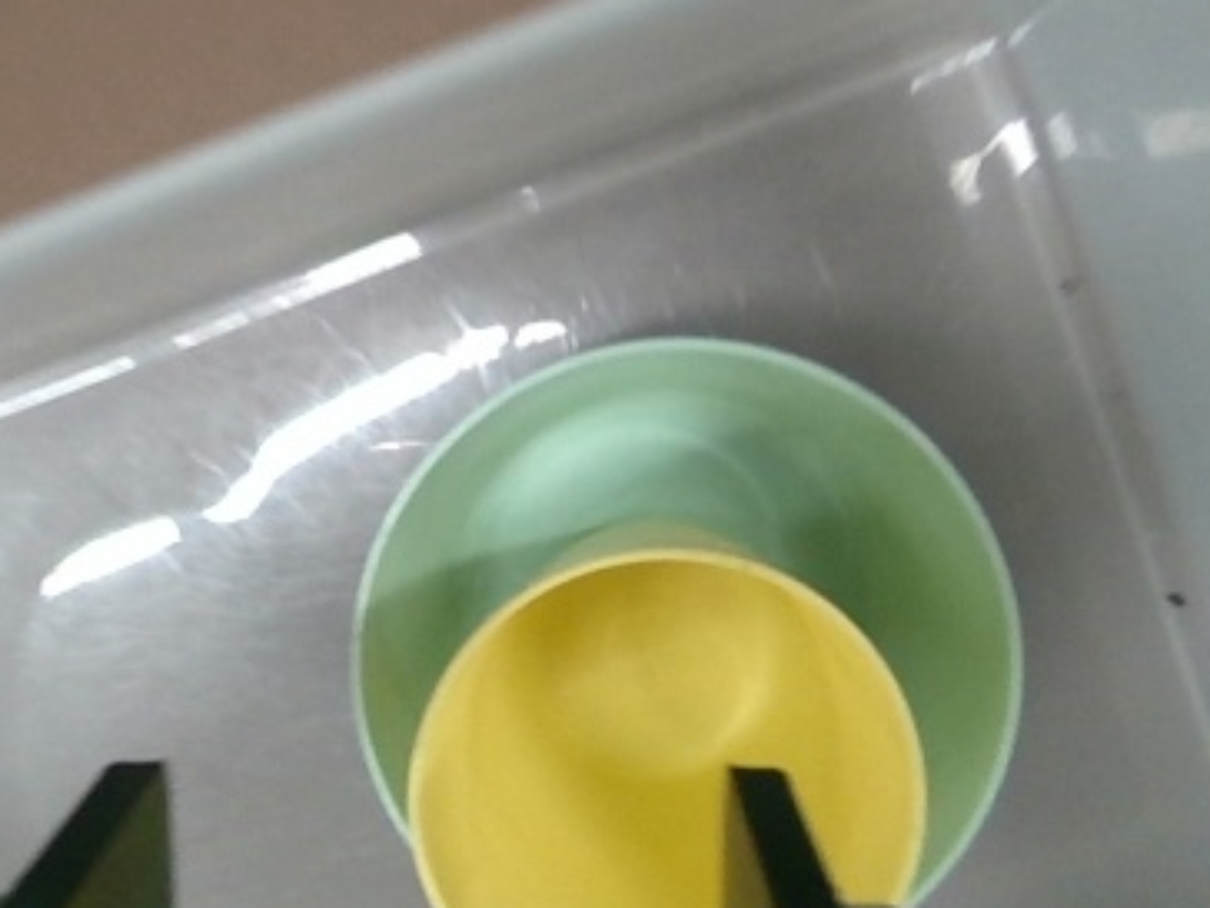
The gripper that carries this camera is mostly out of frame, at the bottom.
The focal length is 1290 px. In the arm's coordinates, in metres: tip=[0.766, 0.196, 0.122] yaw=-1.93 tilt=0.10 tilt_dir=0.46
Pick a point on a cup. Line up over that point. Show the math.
Cup: at (659, 660)
Where the gripper would land: (498, 720)
Offset right in the picture ≈ 0.030 m
Offset up in the picture ≈ 0.002 m
Picture right, in the arm's axes = (cos(yaw), sin(yaw)) = (cos(-1.93), sin(-1.93)) = (-0.352, -0.936)
Picture up, in the arm's axes = (-sin(yaw), cos(yaw)) = (0.936, -0.352)
Move = offset right · picture right + offset up · picture up = 0.030 · (-0.352, -0.936) + 0.002 · (0.936, -0.352) = (-0.009, -0.029) m
Goal = tip + move = (0.766, 0.196) + (-0.009, -0.029) = (0.757, 0.167) m
Length of the move = √((-0.009)² + (-0.029)²) = 0.030 m
Already lined up (within 0.02 m)? 0.030 ≥ 0.02, so no
